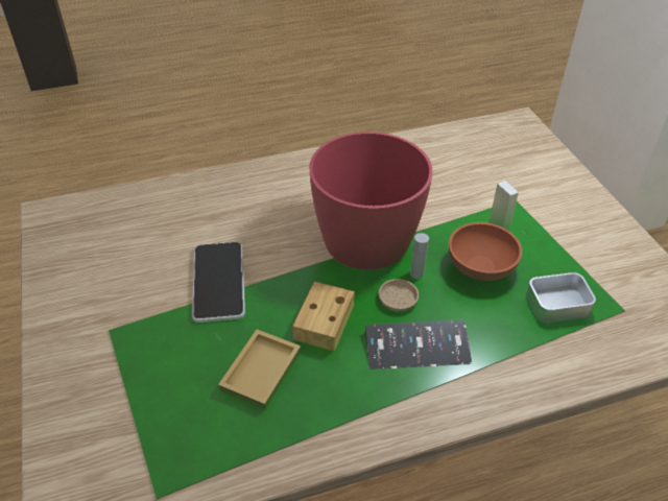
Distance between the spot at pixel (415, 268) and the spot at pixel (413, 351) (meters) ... 0.143 metres
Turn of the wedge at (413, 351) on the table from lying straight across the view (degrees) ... 4 degrees
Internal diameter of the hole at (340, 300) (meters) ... 0.015 metres
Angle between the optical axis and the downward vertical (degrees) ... 45 degrees
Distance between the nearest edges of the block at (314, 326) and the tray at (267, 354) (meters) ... 0.016 metres
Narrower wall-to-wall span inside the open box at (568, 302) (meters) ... 0.058 metres
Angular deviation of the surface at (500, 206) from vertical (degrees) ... 0 degrees
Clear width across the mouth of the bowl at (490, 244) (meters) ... 0.101 metres
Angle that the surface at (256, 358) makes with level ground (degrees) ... 0 degrees
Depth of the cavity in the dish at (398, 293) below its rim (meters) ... 0.009 metres
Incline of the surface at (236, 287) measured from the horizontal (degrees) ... 0 degrees
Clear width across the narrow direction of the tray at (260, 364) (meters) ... 0.056 metres
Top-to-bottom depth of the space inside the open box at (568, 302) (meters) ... 0.027 metres
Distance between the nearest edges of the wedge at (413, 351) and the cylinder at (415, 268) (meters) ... 0.098 metres
